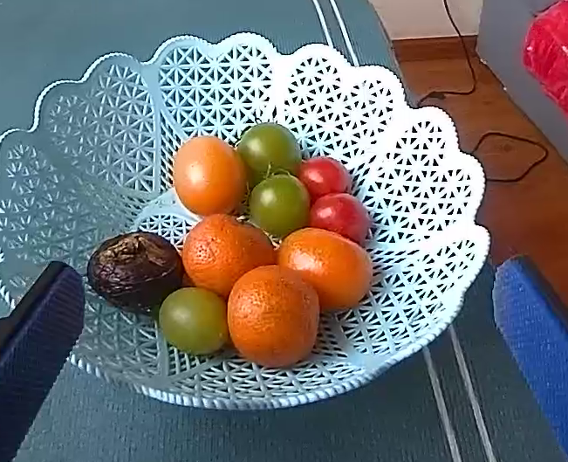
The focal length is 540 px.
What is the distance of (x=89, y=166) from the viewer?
0.260 metres

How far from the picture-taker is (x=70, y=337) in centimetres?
10.8

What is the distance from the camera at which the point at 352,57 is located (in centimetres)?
37.7

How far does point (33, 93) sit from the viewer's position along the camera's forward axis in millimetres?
354

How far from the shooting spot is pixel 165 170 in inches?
11.26

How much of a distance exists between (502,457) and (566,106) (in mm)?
1324

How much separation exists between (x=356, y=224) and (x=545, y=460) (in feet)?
0.453

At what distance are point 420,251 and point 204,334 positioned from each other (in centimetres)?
10.1

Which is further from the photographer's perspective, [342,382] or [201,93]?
[201,93]

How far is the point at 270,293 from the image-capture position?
19.2cm

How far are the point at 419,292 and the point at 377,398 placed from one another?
0.048m

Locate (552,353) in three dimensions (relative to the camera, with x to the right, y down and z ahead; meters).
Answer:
(0.048, 0.024, 0.088)

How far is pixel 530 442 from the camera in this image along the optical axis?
19.8 cm

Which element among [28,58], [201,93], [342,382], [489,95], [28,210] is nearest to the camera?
[342,382]

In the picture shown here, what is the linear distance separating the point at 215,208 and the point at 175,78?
0.087 m

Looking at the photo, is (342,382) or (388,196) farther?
(388,196)

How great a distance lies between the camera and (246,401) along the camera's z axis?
0.506 feet

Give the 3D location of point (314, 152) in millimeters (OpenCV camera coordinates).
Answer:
(17, -43, 293)

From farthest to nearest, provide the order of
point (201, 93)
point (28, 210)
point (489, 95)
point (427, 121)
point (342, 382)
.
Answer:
point (489, 95) > point (201, 93) > point (427, 121) > point (28, 210) > point (342, 382)

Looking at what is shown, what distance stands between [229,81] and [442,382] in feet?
0.644

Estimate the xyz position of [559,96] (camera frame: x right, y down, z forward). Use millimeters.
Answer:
(750, -333, 1285)

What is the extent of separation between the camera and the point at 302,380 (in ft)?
0.623

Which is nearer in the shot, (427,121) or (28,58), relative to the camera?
(427,121)
